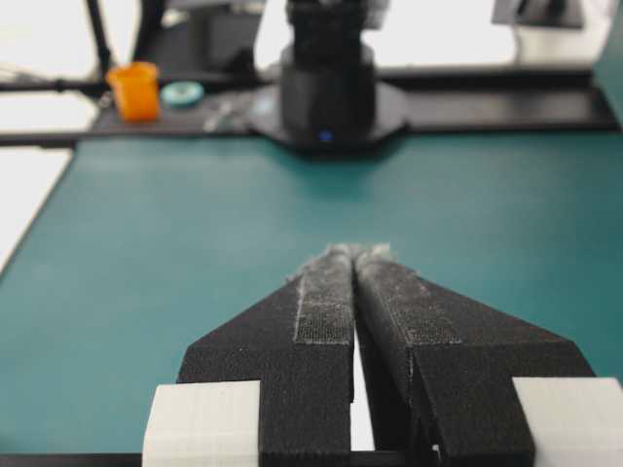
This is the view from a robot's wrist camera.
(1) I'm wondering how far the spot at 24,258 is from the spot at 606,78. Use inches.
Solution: Roughly 30.5 inches in a straight line.
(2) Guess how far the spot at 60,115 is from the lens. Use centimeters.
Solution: Maybe 90.0 centimeters.
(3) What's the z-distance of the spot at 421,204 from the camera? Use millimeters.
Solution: Estimated at 689 millimeters.
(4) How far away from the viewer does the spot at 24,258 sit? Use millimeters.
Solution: Approximately 626 millimeters.
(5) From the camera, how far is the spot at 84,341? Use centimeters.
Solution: That's 53.1 centimeters.
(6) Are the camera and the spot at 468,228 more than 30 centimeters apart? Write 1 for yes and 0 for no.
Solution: 1
